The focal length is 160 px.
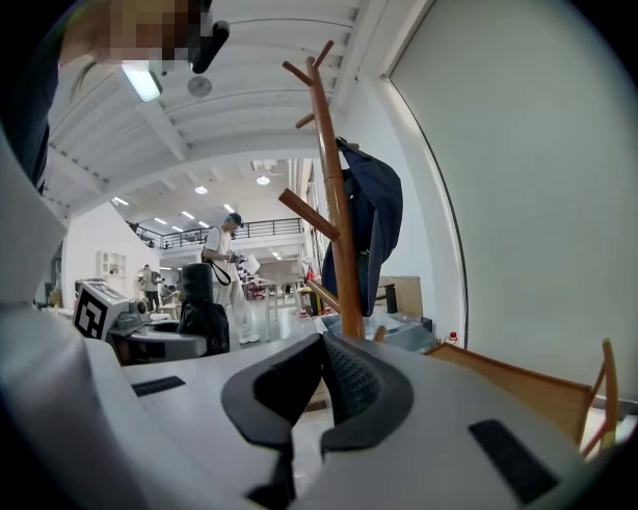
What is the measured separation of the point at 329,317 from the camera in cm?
101.6

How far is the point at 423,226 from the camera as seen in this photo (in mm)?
677

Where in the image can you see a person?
[232,272]

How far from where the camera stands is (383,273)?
1087mm

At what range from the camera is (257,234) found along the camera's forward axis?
12.996ft

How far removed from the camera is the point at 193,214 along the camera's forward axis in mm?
3504

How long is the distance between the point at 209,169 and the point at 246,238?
187.8 cm

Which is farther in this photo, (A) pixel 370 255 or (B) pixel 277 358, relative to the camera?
(A) pixel 370 255

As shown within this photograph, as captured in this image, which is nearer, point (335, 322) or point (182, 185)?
point (335, 322)

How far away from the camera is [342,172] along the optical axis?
238mm

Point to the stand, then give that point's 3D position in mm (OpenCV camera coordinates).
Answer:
(335,216), at (23, -56, 224)

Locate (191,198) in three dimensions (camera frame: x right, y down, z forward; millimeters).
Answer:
(-3198, -1405, 3212)

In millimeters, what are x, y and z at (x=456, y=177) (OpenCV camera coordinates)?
(751, -428, 639)

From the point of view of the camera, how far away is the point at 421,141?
77.2cm

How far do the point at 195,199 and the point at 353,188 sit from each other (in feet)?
14.972

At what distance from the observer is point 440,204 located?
711mm

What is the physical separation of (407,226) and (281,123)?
6.942 ft

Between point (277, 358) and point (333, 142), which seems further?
point (333, 142)

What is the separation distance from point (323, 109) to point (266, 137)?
2247 millimetres
